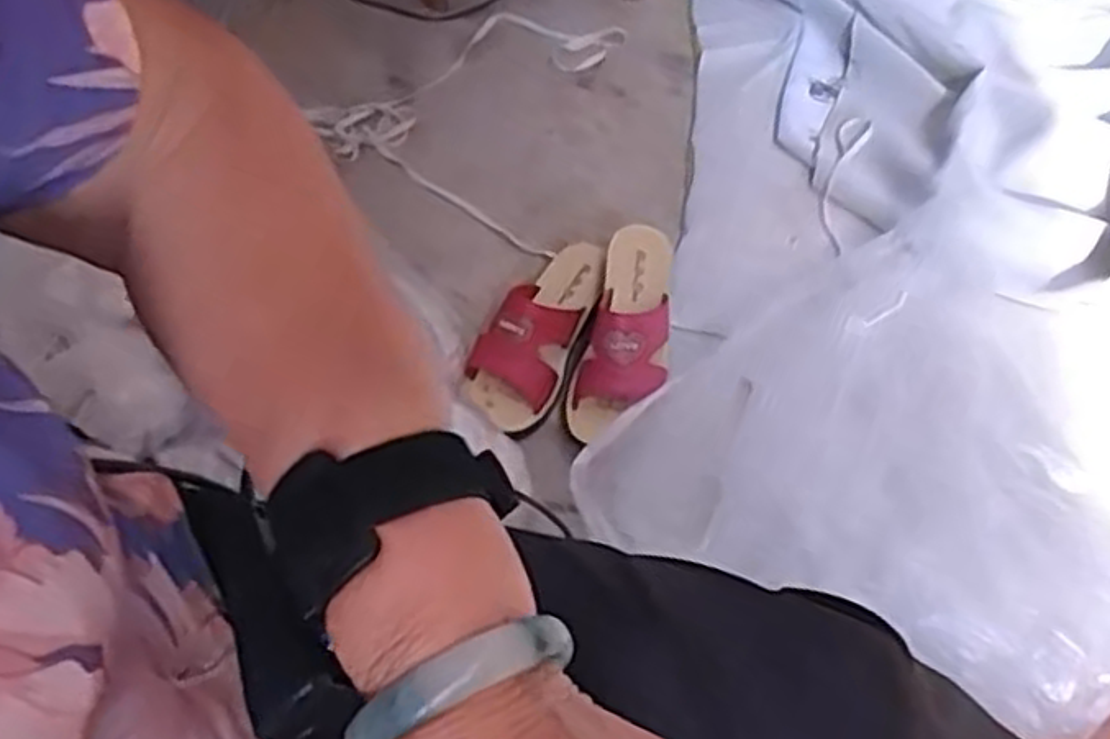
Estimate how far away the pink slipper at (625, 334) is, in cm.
95.6
